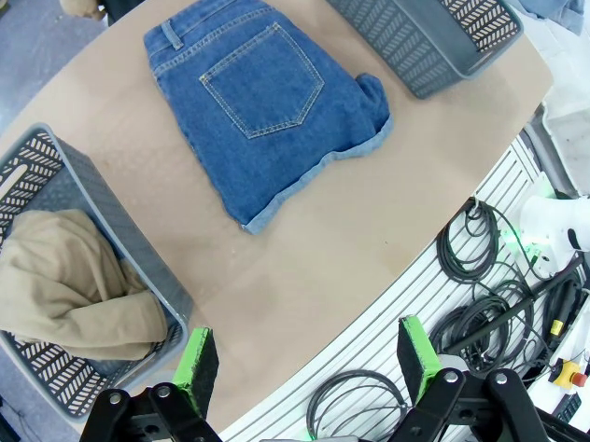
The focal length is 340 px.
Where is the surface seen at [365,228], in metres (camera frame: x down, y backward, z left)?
(0.011, -0.481, -0.102)

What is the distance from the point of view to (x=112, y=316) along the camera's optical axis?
1.023 feet

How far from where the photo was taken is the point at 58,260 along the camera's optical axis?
11.84 inches

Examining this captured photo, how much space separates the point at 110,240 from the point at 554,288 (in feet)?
3.267

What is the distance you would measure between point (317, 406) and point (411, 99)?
59.7 centimetres

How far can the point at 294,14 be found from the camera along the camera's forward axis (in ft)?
1.521

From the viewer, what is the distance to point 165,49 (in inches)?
15.69

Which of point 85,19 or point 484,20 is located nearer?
point 484,20

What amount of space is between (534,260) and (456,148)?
39.0 cm

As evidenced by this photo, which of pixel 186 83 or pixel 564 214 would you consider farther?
pixel 564 214

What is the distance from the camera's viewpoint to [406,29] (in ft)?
1.258

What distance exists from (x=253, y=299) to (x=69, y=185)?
0.315 metres

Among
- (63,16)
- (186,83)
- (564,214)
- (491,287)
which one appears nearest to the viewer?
(186,83)

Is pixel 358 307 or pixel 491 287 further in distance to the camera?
pixel 491 287

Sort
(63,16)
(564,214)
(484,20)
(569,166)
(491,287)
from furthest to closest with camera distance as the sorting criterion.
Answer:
(569,166)
(63,16)
(491,287)
(564,214)
(484,20)

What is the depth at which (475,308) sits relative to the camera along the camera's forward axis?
2.093 ft

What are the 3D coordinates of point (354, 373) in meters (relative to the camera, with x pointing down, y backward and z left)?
(0.305, -0.622, -0.118)

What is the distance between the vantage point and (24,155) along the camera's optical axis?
12.14 inches

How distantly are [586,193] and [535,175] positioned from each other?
1360 mm

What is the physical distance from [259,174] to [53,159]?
0.289 meters

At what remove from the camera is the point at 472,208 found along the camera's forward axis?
2.123 feet

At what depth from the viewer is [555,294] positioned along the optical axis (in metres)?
0.699

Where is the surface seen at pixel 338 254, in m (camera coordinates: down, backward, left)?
(0.047, -0.475, -0.062)
